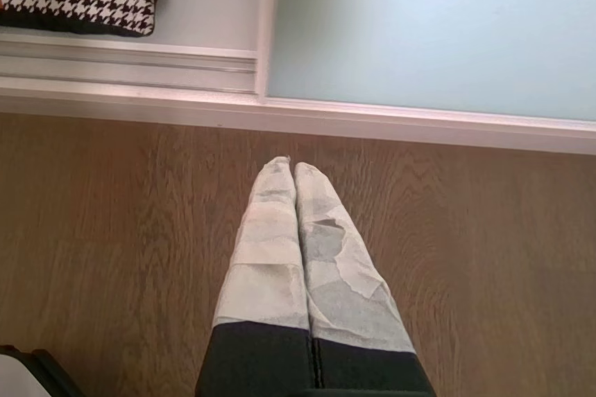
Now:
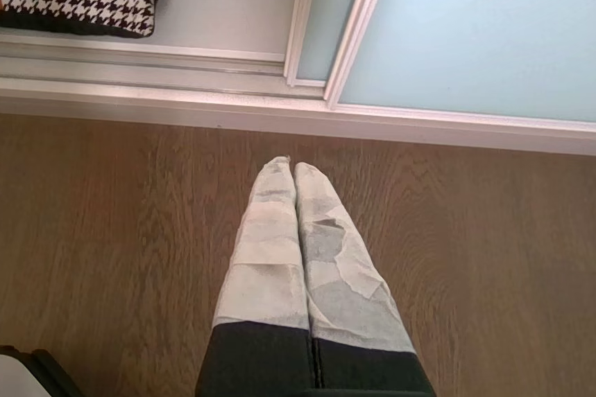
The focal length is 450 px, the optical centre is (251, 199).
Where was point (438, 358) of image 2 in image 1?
[438, 358]
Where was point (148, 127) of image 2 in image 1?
[149, 126]
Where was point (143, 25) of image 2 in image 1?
[143, 24]
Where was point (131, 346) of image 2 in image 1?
[131, 345]
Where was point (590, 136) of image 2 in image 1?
[591, 135]
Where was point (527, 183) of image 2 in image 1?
[528, 183]
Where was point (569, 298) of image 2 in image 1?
[570, 298]
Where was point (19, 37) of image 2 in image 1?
[19, 36]
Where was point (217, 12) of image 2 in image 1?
[217, 10]
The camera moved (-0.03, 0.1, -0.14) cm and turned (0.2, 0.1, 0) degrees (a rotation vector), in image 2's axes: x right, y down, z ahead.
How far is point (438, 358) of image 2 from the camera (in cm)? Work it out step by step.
Match in image 1: (438, 358)
Lens distortion: small
With the camera's turn undone = (438, 358) rotated by (-0.2, -0.1, 0) degrees = (437, 360)
Disparity in y = 360 - 358 = 2 px, too small to triangulate
Depth by eye ~ 71.4 cm
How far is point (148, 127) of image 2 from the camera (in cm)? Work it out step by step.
Match in image 1: (149, 126)
Lens distortion: small
With the camera's turn undone = (149, 126) rotated by (-0.2, -0.1, 0) degrees = (148, 128)
Disparity in y = 128 - 127 = 1 px, too small to triangulate
Depth by eye ~ 81.7 cm
